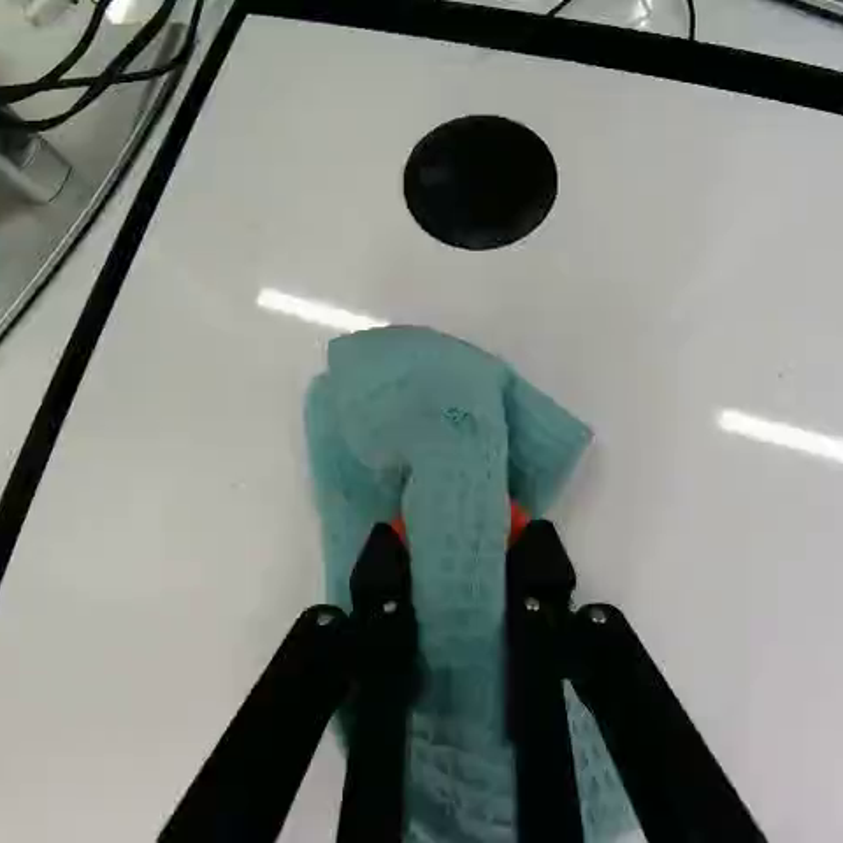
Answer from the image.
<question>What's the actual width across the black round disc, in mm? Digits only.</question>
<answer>88</answer>
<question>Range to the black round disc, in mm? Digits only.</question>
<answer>242</answer>
